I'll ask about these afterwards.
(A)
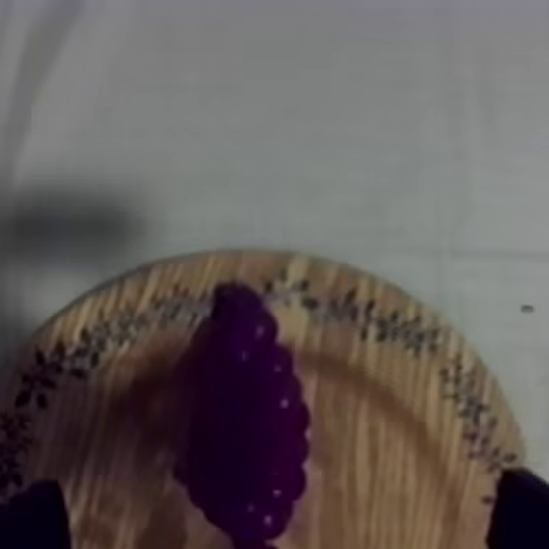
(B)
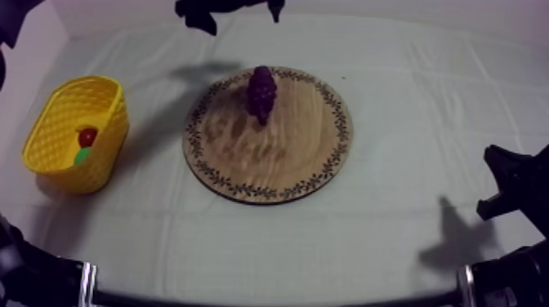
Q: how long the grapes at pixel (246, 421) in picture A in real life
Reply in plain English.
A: It measures roughly 14.3 cm.
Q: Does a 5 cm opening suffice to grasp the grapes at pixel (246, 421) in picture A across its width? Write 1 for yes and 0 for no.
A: 0
